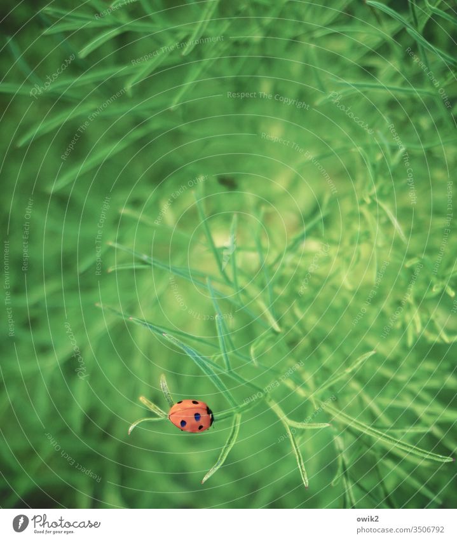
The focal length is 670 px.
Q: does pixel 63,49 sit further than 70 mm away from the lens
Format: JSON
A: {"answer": true}
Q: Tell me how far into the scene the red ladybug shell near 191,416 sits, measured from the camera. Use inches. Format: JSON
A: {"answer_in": 4.2}
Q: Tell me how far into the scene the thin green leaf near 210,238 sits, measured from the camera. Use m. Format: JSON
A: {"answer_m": 0.105}
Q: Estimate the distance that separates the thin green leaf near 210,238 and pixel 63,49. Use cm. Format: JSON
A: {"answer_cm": 3.8}
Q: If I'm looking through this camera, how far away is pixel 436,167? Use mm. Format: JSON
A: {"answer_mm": 112}
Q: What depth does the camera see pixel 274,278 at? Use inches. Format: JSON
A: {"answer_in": 4.4}
